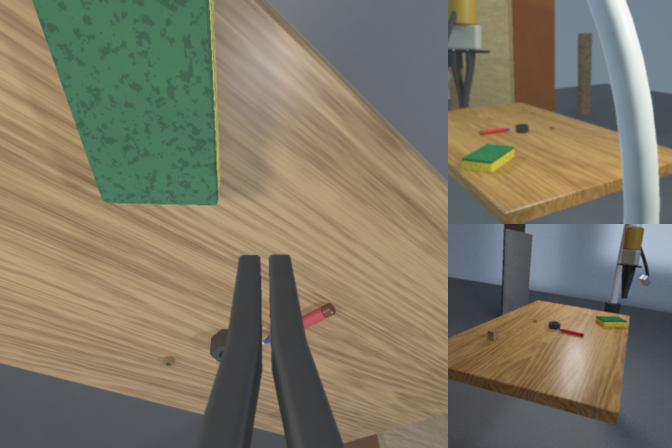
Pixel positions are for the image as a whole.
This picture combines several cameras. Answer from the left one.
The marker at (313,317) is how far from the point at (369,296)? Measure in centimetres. 5.8 centimetres
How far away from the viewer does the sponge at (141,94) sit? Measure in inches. 6.5 inches
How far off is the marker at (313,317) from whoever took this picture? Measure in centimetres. 32.2 centimetres
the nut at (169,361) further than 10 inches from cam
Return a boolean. true
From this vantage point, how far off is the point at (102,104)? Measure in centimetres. 17.1 centimetres
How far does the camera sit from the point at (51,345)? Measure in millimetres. 405 millimetres
